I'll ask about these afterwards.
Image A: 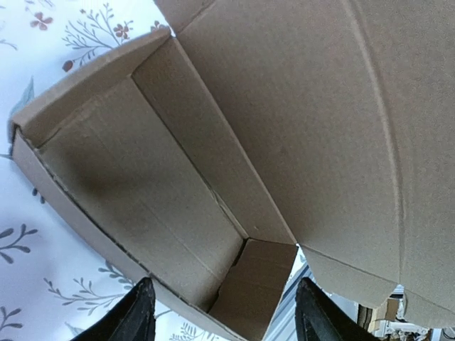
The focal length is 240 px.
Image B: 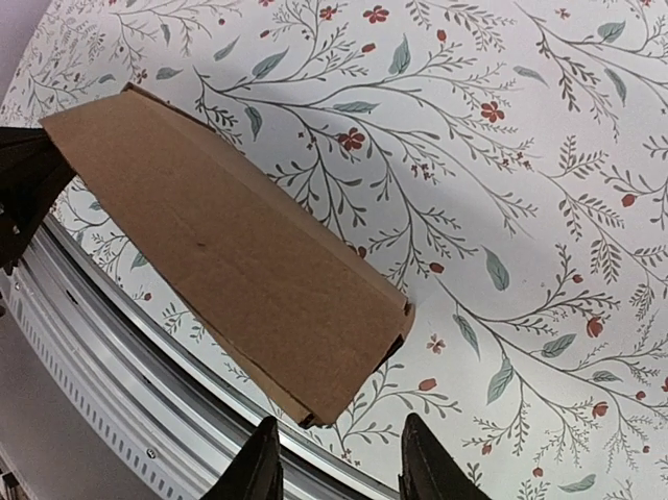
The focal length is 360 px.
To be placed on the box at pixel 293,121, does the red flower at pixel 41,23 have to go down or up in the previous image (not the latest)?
Down.
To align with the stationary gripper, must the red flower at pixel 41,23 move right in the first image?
Yes.
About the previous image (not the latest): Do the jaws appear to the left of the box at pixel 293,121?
Yes.
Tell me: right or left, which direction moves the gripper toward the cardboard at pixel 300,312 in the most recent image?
Left.
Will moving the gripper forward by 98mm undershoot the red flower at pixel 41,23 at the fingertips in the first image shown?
No.
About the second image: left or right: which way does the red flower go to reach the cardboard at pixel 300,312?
Left.
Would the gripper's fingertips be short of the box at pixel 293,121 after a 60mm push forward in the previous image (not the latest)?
No.
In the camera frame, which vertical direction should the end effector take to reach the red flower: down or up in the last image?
Up.
